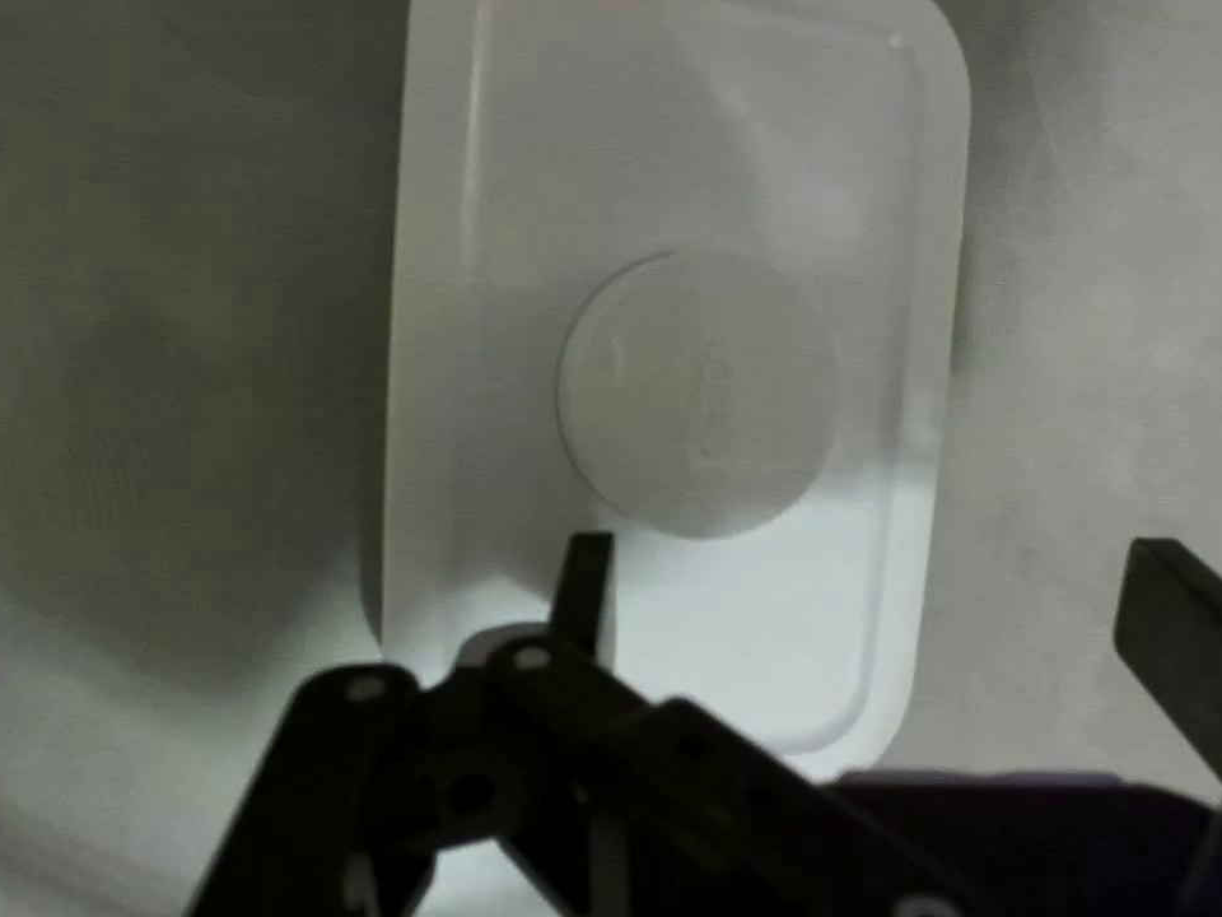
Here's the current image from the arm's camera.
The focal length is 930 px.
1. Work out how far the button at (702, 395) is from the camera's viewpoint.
I'd estimate 17.5 centimetres.
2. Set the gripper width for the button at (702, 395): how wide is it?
Looks like 5.3 centimetres.
